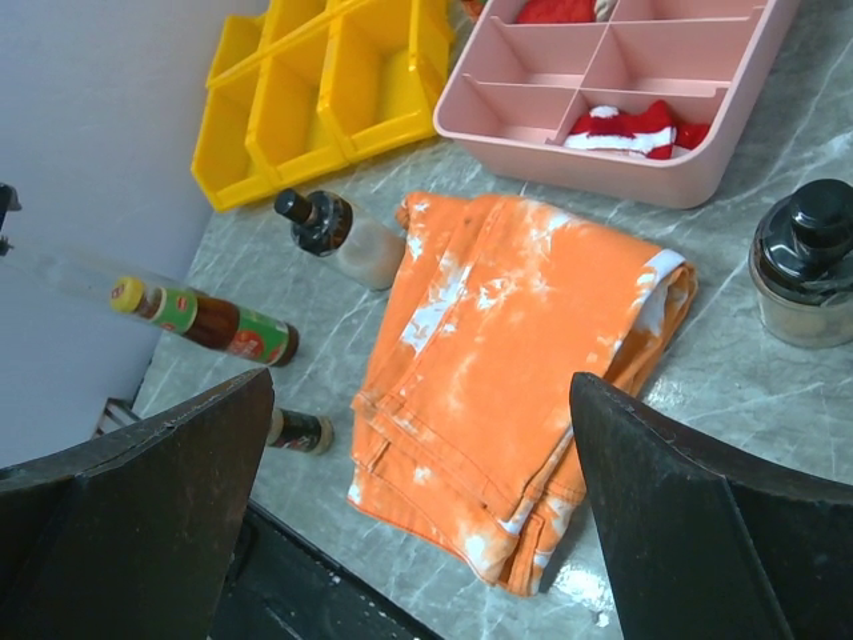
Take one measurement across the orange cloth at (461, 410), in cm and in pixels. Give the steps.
True size ≈ 28.4 cm
Opposite edges: (398, 526), (568, 215)
Size in the image = √((568 − 398)² + (526 − 215)²) = 354 px
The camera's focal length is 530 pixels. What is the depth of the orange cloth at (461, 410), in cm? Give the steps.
Distance from the camera = focal length × true size ÷ size in the image = 530 × 28.4 ÷ 354 = 42.5 cm
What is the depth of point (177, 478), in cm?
9.7
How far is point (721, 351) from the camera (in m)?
0.361
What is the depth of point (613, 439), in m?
0.110
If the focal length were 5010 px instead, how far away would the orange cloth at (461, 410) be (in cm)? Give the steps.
Distance from the camera = focal length × true size ÷ size in the image = 5010 × 28.4 ÷ 354 = 401.9 cm
